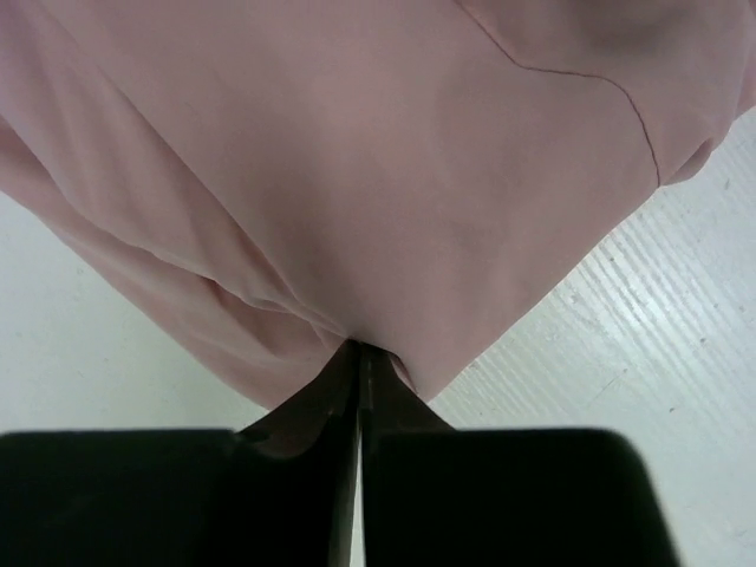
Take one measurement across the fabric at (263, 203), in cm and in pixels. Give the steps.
Actual size: about 21.9 cm
Opposite edges: (21, 203), (640, 203)
Apparent size = 640 - 21 = 619 px
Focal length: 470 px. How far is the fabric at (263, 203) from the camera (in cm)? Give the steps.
Distance = focal length * actual size / apparent size = 470 * 21.9 / 619 = 16.6 cm
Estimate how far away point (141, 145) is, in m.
0.158
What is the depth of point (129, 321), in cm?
19.3
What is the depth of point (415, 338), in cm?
16.3
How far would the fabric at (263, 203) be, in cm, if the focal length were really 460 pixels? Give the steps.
Distance = focal length * actual size / apparent size = 460 * 21.9 / 619 = 16.3 cm
